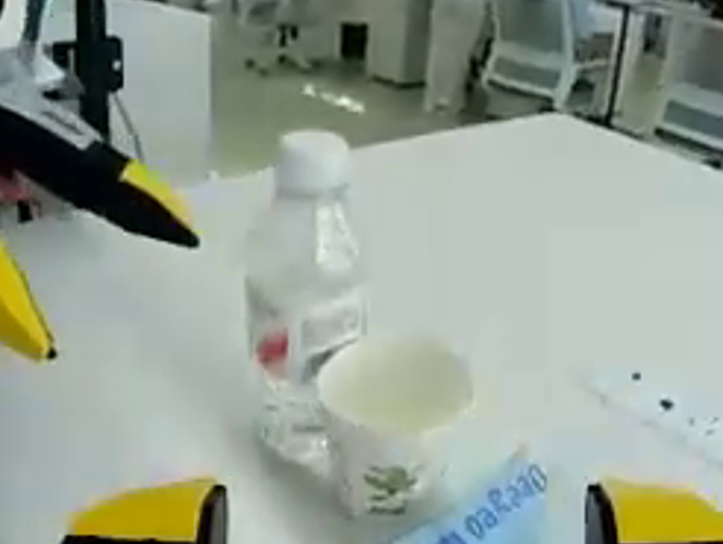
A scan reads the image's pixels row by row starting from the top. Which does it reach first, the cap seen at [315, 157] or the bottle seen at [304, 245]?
The cap

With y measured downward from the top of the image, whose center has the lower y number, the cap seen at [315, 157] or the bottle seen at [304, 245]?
The cap

